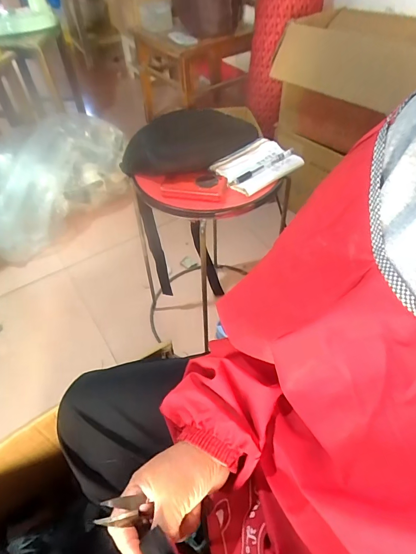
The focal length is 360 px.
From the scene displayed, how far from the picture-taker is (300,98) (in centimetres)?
118.1

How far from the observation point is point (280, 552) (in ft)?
1.08

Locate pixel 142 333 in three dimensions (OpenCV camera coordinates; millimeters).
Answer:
(-194, 166, 1058)

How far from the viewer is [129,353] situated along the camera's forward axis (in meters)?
1.03

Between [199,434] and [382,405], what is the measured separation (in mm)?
173

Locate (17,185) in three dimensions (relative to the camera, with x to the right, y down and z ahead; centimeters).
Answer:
(-65.0, -31.0, 122.4)

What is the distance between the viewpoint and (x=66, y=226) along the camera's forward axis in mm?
1294

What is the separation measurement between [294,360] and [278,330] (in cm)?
2.7

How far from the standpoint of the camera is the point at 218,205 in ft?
1.98

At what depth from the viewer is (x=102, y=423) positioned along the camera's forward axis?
475mm

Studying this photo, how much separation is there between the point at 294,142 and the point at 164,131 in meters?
0.64

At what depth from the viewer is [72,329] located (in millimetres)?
1054

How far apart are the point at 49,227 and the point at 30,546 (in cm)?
93.4

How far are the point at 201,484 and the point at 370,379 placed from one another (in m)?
0.18

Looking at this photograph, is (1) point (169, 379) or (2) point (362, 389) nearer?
(2) point (362, 389)

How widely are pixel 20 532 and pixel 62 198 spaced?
966 mm

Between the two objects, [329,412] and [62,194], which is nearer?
[329,412]

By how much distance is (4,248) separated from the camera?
3.854 feet

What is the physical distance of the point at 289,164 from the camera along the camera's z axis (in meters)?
0.66

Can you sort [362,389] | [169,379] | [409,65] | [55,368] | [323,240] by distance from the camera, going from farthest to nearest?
[409,65] → [55,368] → [169,379] → [323,240] → [362,389]

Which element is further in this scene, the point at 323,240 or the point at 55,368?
the point at 55,368

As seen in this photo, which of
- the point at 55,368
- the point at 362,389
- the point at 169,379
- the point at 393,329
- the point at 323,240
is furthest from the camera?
the point at 55,368

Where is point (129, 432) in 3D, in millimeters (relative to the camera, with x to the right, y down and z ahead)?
(-103, 204, 472)
